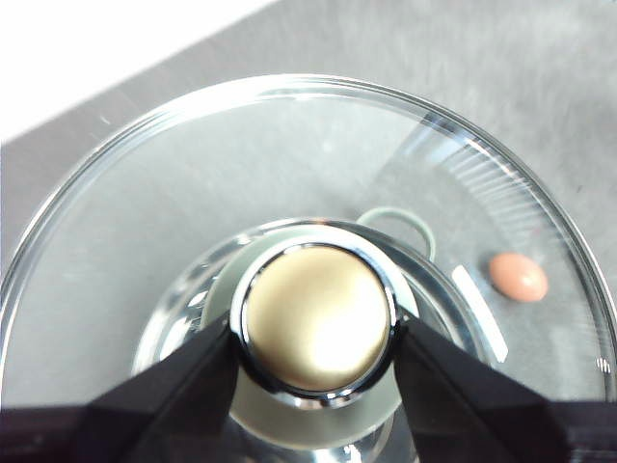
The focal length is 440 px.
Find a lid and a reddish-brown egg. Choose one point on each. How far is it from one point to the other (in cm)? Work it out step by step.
Lid: pixel (241, 154), depth ≈ 59.3 cm
Reddish-brown egg: pixel (517, 275), depth ≈ 44.6 cm
Gap across the image ≈ 33.9 cm
Depth gap = 59.3 − 44.6 = 14.7 cm
Distance = √(gap across the image² + depth gap²) = √(33.9² + 14.7²) = 36.9 cm
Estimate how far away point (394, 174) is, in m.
0.59
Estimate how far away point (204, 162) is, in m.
0.59
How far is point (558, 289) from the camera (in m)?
0.47
